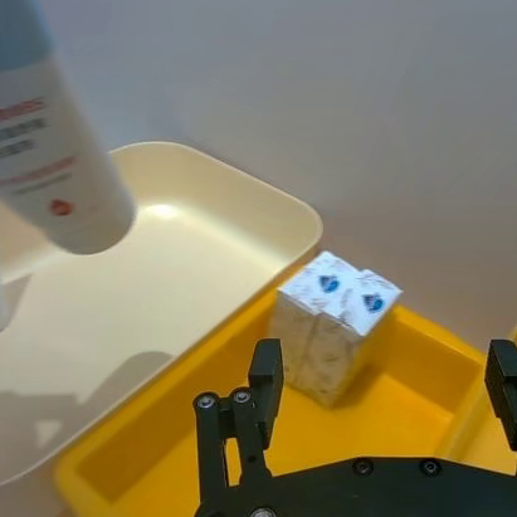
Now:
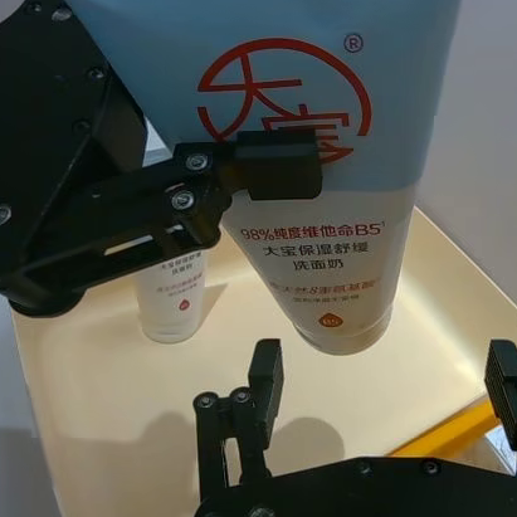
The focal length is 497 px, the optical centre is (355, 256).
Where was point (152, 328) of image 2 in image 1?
out of view
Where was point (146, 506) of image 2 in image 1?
[1, 477]
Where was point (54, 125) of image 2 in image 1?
out of view
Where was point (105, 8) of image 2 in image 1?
out of view
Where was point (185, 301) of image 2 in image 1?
out of view
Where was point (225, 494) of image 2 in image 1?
on the gripper
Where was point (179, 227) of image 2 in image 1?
moved
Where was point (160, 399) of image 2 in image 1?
out of view
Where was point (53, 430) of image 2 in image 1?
out of view
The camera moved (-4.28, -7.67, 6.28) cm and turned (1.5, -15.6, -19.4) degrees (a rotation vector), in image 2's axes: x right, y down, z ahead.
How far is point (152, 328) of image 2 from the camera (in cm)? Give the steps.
Match in image 1: out of view, so can't triangulate
Depth by eye ≈ 39.3 cm
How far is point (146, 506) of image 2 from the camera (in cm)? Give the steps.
Match in image 1: (1, 477)
Lens distortion: too large to triangulate
Depth by eye ≈ 31.9 cm
